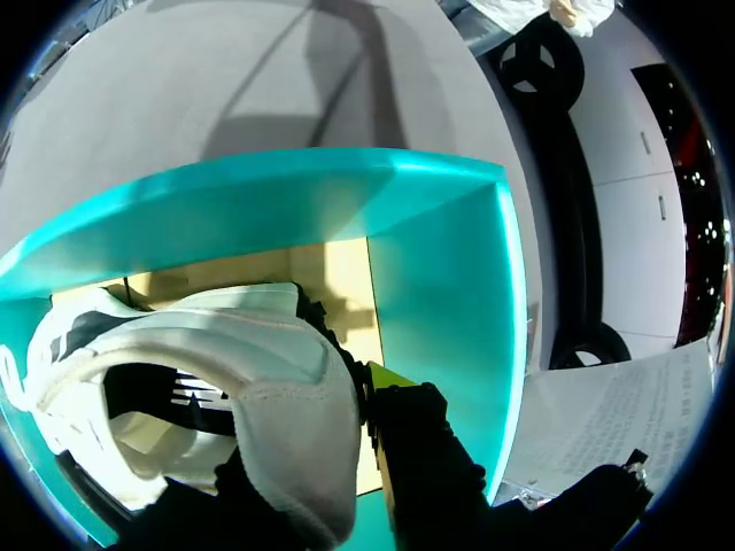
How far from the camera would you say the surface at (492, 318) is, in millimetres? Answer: 85 millimetres
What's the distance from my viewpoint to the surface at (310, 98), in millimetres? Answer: 187 millimetres
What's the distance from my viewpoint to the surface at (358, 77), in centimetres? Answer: 20.3 centimetres
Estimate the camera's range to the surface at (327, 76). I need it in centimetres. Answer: 19.2 centimetres
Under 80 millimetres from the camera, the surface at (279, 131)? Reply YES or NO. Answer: NO
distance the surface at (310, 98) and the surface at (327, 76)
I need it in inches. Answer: 1.6 inches
